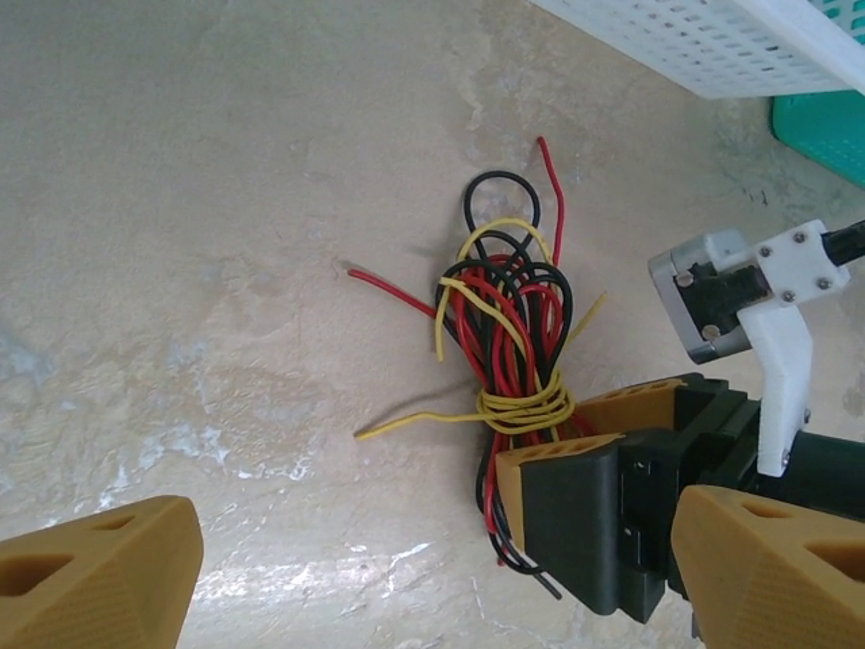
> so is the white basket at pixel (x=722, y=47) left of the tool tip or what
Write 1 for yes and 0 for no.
0
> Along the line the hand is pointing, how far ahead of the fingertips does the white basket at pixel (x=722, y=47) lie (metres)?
0.220 metres in the pointing direction.
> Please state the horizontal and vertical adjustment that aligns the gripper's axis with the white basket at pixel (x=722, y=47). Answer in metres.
You'd move 0.142 metres to the right and 0.080 metres up.
